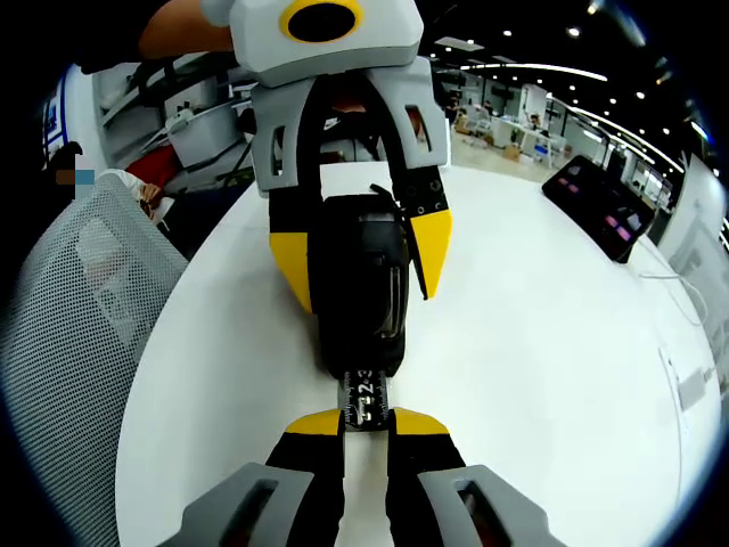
Taking depth into account, the blade seen at (x=367, y=393) and the case seen at (x=359, y=286) are 6.1 centimeters apart.
The nearer to the camera, of the blade seen at (x=367, y=393) and the case seen at (x=359, y=286), is the case.
The surface at (x=457, y=365) lies at roughly 14.4 centimeters from the camera.
The depth of the surface at (x=532, y=277) is 19.8 centimeters.
The vector from the surface at (x=505, y=353) to the surface at (x=532, y=277) has a length of 10.2 centimeters.
The surface at (x=505, y=353) lies at roughly 14.7 centimeters from the camera.
